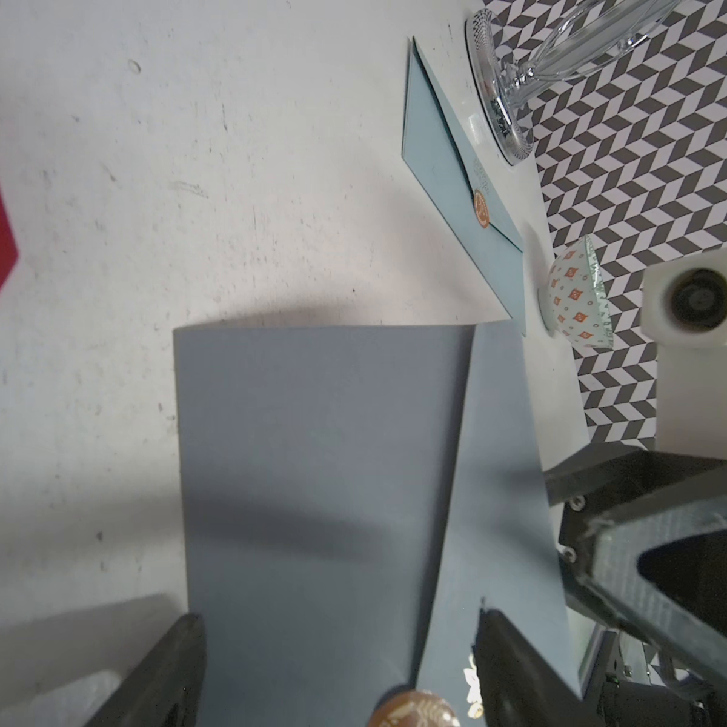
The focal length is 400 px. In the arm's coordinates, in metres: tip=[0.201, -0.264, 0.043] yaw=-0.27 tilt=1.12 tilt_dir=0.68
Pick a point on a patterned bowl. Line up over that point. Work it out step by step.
Patterned bowl: at (575, 304)
Where the gripper would land: (286, 615)
Error right in the picture ~ 0.370 m
Error up in the picture ~ 0.239 m
Picture right, in the arm's axes = (cos(yaw), sin(yaw)) = (cos(-0.27), sin(-0.27)) = (0.964, -0.267)
Picture up, in the arm's axes = (-sin(yaw), cos(yaw)) = (0.267, 0.964)
Move = error right * picture right + error up * picture up = 0.370 * (0.964, -0.267) + 0.239 * (0.267, 0.964) = (0.420, 0.132) m
Goal = tip + move = (0.201, -0.264) + (0.420, 0.132) = (0.621, -0.132) m
Distance to move = sqrt(0.420**2 + 0.132**2) = 0.440 m
Lined up to begin with (within 0.02 m)? 0.440 >= 0.02, so no
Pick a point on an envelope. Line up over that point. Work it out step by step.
Envelope: at (441, 160)
Where the gripper would land: (286, 615)
Error right in the picture ~ 0.148 m
Error up in the picture ~ 0.266 m
Picture right, in the arm's axes = (cos(yaw), sin(yaw)) = (cos(-0.27), sin(-0.27)) = (0.964, -0.267)
Picture up, in the arm's axes = (-sin(yaw), cos(yaw)) = (0.267, 0.964)
Move = error right * picture right + error up * picture up = 0.148 * (0.964, -0.267) + 0.266 * (0.267, 0.964) = (0.214, 0.217) m
Goal = tip + move = (0.201, -0.264) + (0.214, 0.217) = (0.415, -0.047) m
Distance to move = sqrt(0.214**2 + 0.217**2) = 0.305 m
Lined up to begin with (within 0.02 m)? 0.305 >= 0.02, so no
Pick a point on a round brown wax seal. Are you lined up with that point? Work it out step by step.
Round brown wax seal: at (478, 198)
Where the gripper would land: (286, 615)
Error right in the picture ~ 0.210 m
Error up in the picture ~ 0.275 m
Picture right, in the arm's axes = (cos(yaw), sin(yaw)) = (cos(-0.27), sin(-0.27)) = (0.964, -0.267)
Picture up, in the arm's axes = (-sin(yaw), cos(yaw)) = (0.267, 0.964)
Move = error right * picture right + error up * picture up = 0.210 * (0.964, -0.267) + 0.275 * (0.267, 0.964) = (0.276, 0.209) m
Goal = tip + move = (0.201, -0.264) + (0.276, 0.209) = (0.477, -0.055) m
Distance to move = sqrt(0.276**2 + 0.209**2) = 0.346 m
Lined up (within 0.02 m)? 0.346 >= 0.02, so no
